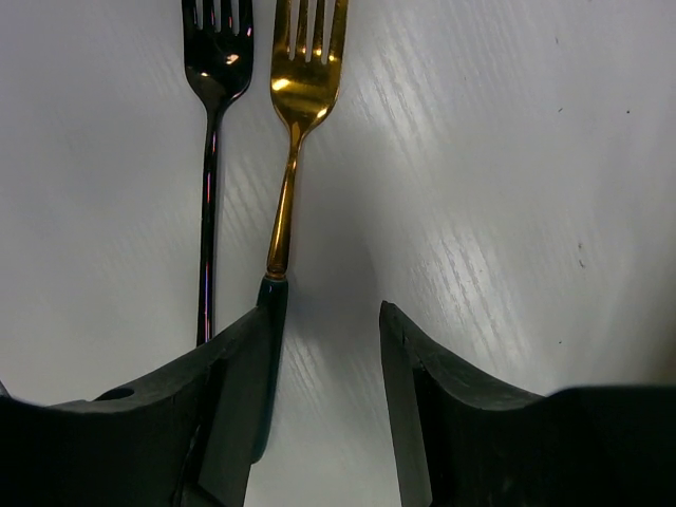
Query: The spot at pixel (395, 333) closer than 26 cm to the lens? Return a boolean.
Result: true
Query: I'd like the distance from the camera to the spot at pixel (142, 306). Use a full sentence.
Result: The depth of the spot at pixel (142, 306) is 16.5 cm.
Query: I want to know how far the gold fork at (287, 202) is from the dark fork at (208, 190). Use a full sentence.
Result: The 3D distance between the gold fork at (287, 202) and the dark fork at (208, 190) comes to 2.9 cm.
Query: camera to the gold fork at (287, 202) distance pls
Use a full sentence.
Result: The z-distance from the camera to the gold fork at (287, 202) is 15.0 cm.
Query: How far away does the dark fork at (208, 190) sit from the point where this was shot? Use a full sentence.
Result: The dark fork at (208, 190) appears at a camera distance of 15.0 cm.
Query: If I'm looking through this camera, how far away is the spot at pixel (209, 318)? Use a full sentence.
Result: In camera coordinates, the spot at pixel (209, 318) has a depth of 16.2 cm.
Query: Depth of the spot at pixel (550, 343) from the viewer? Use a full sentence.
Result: Seen from the camera, the spot at pixel (550, 343) lies at a depth of 16.1 cm.
